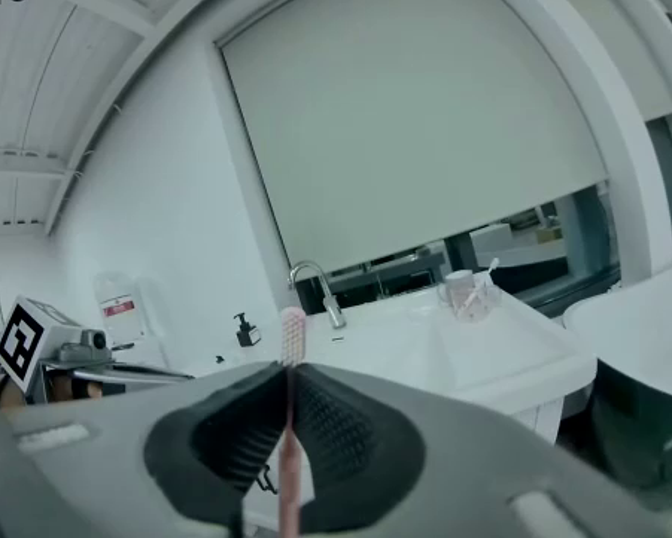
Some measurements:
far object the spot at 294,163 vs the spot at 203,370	spot at 294,163
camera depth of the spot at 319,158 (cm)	96.7
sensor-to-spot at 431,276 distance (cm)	150.4
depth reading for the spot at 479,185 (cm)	83.9
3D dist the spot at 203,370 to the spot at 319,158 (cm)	101.1
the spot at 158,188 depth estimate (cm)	102.6
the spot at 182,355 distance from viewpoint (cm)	117.3
